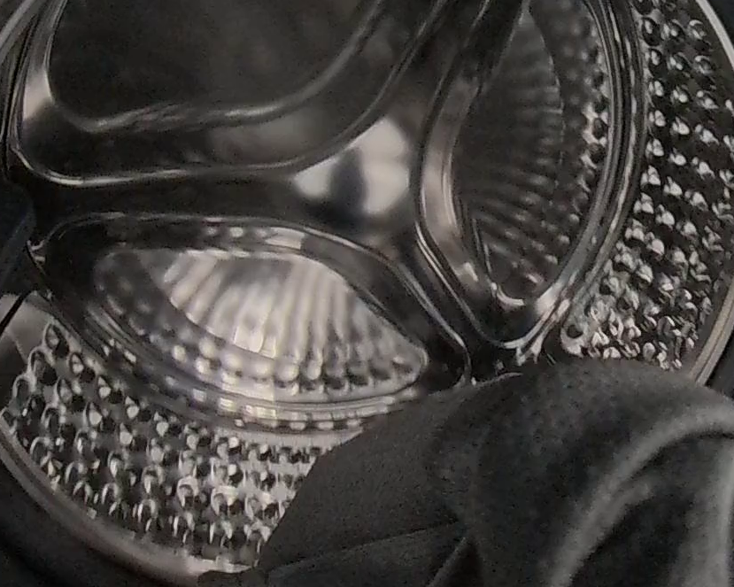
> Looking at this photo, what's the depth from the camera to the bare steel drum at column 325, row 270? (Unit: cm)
roughly 37.3cm
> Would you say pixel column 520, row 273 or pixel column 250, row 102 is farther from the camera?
pixel column 520, row 273
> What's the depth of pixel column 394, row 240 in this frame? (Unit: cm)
roughly 36.1cm
